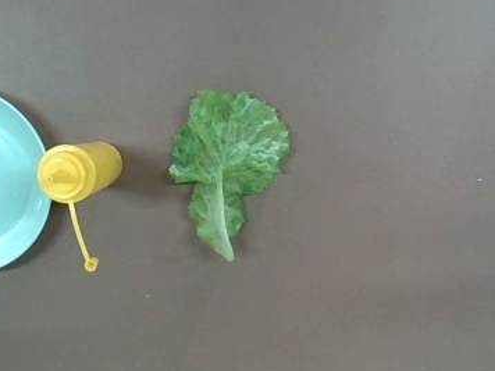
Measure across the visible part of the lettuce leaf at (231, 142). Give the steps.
Physical size: about 14.0 cm
Endpoints: (192, 218), (255, 99)
Size in pixels = sqrt((255 - 192)^2 + (218 - 99)^2) = 135 px
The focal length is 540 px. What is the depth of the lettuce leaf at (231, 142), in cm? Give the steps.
Distance from the camera = focal length * physical size / size in pixels = 540 * 14.0 / 135 = 56.0 cm
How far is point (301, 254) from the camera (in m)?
0.590
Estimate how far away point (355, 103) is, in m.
0.564
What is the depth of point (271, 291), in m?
0.596
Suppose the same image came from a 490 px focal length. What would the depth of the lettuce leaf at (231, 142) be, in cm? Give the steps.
Distance from the camera = focal length * physical size / size in pixels = 490 * 14.0 / 135 = 50.8 cm
